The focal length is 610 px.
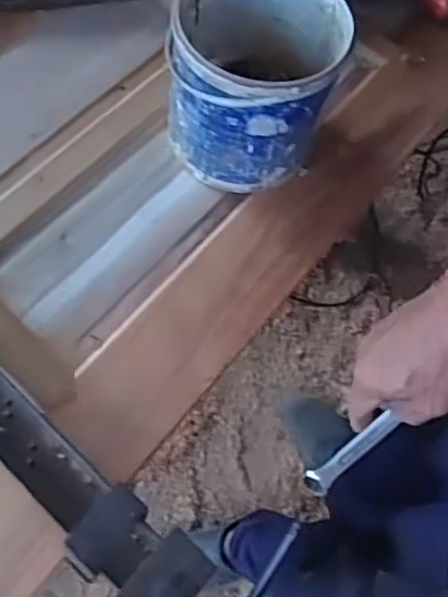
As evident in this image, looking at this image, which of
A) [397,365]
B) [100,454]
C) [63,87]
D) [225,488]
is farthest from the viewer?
[225,488]

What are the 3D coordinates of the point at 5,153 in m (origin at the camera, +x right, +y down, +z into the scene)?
(-0.258, -0.171, 0.685)

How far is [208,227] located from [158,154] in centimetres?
11.5

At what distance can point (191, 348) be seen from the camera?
0.62 m

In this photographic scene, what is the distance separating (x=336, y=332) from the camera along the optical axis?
139.7 cm

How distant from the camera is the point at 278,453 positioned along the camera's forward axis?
1305 millimetres

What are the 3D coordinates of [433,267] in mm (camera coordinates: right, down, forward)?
(484, -78, 1465)

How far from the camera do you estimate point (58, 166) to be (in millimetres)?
685

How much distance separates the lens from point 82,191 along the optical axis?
682mm

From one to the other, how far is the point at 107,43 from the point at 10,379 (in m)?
0.46

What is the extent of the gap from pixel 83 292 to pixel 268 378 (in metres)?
0.76

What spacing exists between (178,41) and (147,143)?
0.585ft

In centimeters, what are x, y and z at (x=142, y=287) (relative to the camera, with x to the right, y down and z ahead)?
(-9.0, -1.3, 66.0)

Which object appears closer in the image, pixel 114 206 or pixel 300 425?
pixel 114 206

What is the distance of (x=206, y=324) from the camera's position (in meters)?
0.63

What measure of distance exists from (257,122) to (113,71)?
0.27 meters

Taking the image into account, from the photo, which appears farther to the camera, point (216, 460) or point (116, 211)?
point (216, 460)

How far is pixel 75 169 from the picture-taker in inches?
27.06

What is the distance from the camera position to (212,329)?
62.6 centimetres

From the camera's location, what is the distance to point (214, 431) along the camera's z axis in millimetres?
1295

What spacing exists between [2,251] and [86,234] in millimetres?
93

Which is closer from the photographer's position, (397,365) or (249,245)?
(397,365)

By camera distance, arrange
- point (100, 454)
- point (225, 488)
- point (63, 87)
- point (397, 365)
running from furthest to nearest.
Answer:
point (225, 488) > point (63, 87) > point (100, 454) > point (397, 365)
